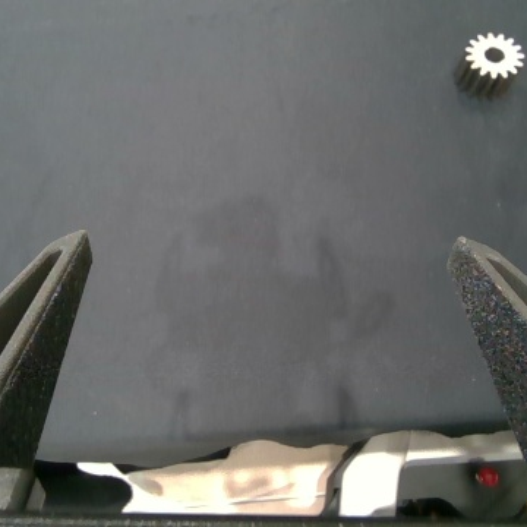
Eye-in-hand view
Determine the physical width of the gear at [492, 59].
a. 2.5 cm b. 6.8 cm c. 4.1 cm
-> c
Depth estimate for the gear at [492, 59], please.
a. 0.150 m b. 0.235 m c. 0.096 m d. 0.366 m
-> d
